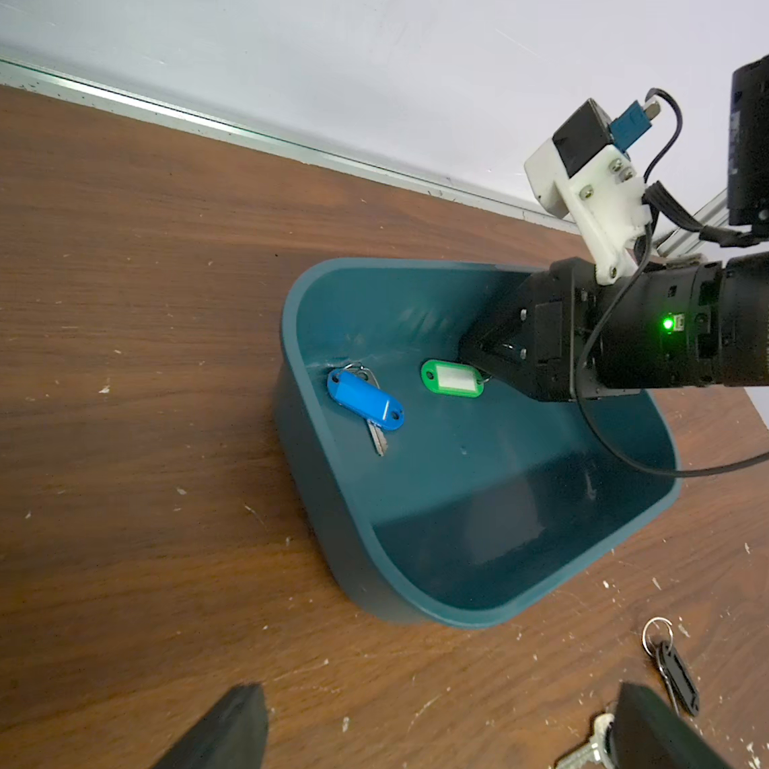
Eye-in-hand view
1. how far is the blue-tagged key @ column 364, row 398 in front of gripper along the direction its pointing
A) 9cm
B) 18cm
B)
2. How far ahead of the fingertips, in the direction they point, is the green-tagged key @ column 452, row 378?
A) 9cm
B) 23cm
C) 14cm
B)
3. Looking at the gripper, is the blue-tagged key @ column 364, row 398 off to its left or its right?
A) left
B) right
A)
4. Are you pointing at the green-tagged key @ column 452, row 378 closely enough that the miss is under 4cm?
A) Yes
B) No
A)
